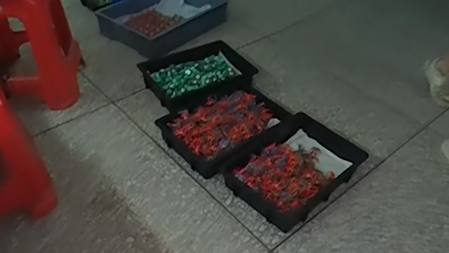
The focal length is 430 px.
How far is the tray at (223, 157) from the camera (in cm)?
145.1
